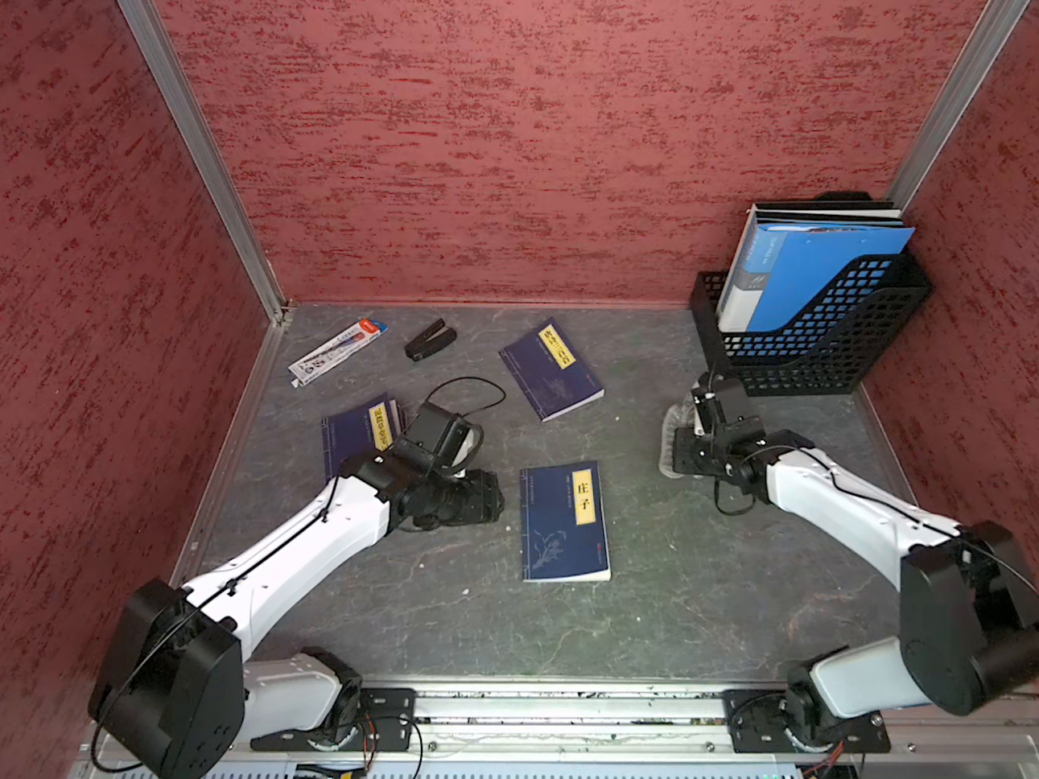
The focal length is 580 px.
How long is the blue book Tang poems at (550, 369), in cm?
18.8
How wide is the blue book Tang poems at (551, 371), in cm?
12.9
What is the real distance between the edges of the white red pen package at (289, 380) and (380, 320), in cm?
20.9
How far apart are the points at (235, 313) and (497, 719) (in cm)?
84.5
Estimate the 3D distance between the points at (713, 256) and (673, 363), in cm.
22.9
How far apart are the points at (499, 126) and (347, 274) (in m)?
0.467
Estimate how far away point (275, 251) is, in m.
1.163
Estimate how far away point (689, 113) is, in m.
0.932
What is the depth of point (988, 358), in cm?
86.0
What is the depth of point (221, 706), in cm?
42.1
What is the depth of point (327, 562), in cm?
51.8
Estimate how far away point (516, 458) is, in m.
1.006
